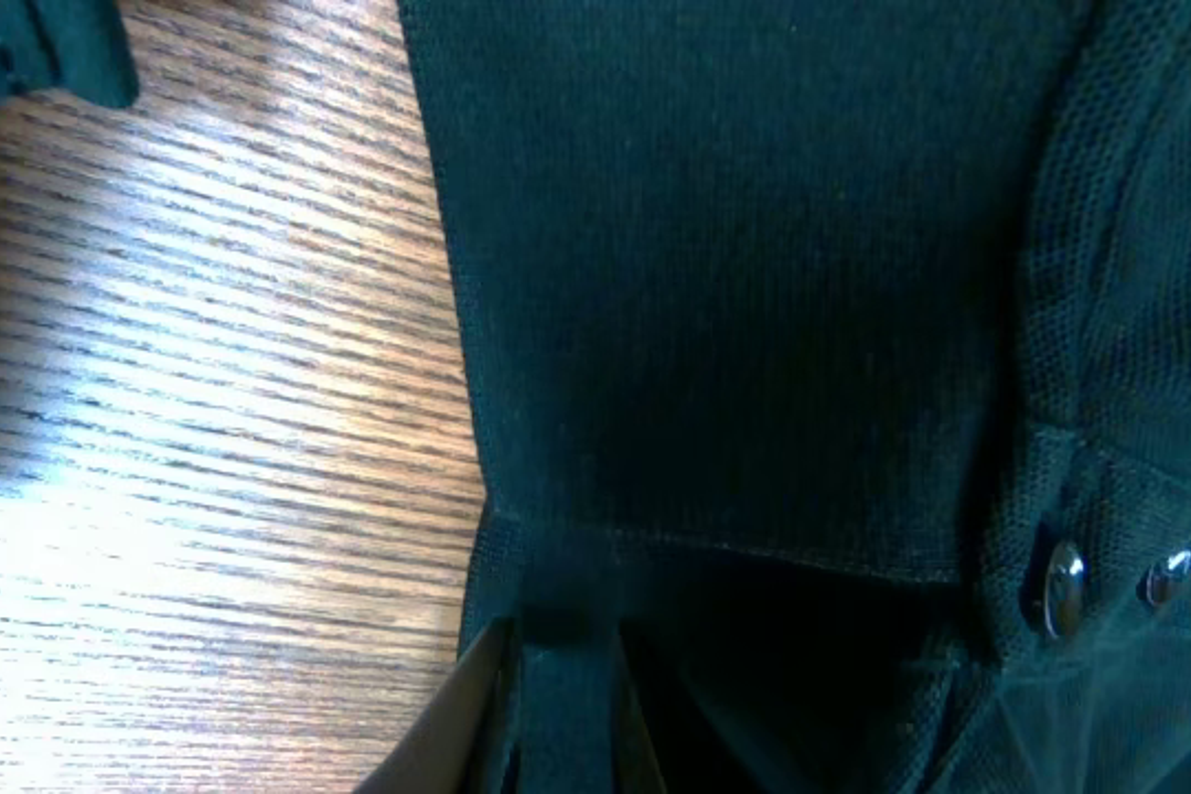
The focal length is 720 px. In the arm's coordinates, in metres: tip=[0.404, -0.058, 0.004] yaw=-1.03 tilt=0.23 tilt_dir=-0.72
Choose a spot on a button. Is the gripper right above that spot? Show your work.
Button: at (1064, 587)
Where the gripper would land: (555, 619)
Offset right in the picture ≈ 0.050 m
Offset up in the picture ≈ 0.020 m
Picture right, in the arm's axes = (cos(yaw), sin(yaw)) = (cos(-1.03), sin(-1.03)) = (0.515, -0.857)
Picture up, in the arm's axes = (-sin(yaw), cos(yaw)) = (0.857, 0.515)
Move = offset right * picture right + offset up * picture up = 0.050 * (0.515, -0.857) + 0.020 * (0.857, 0.515) = (0.043, -0.033) m
Target = tip + move = (0.404, -0.058) + (0.043, -0.033) = (0.447, -0.091) m
Distance to move = sqrt(0.043^2 + (-0.033)^2) = 0.054 m
Lined up (within 0.02 m)? 0.054 >= 0.02, so no
